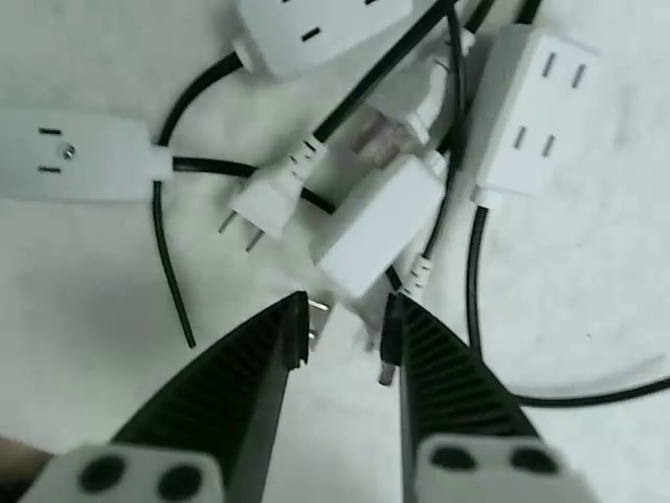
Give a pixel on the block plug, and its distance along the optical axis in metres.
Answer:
(376, 219), 0.153 metres

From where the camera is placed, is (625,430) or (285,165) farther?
(625,430)

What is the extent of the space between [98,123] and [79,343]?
0.104 m

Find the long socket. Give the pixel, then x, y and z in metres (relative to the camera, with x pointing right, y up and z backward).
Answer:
[533, 106], at (0.062, 0.042, -0.145)

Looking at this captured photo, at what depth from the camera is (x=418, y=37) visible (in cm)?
15.1

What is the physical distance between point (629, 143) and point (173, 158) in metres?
0.164

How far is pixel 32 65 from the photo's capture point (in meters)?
0.174

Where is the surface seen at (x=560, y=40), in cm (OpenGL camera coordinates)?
(6.7, 5.9, -13.9)

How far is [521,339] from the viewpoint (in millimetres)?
203

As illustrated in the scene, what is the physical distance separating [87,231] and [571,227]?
19.2 cm

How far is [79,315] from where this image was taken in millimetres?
209

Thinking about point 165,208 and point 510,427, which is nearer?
point 510,427

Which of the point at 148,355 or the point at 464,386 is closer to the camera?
the point at 464,386

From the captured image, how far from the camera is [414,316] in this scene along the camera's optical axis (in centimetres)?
12.4

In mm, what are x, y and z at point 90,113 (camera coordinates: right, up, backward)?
(-89, 49, -179)

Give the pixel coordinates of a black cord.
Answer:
[166,271]

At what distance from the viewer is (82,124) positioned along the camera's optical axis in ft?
0.534

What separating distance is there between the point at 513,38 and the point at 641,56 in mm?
53

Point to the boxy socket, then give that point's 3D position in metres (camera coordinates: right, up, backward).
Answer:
[72,158], at (-0.088, 0.030, -0.164)

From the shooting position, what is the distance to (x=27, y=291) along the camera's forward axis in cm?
20.5

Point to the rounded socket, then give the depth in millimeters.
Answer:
(315, 27), 143 millimeters

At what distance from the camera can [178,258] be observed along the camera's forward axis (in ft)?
0.649

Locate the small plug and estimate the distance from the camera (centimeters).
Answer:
[269,197], 17.0 centimeters
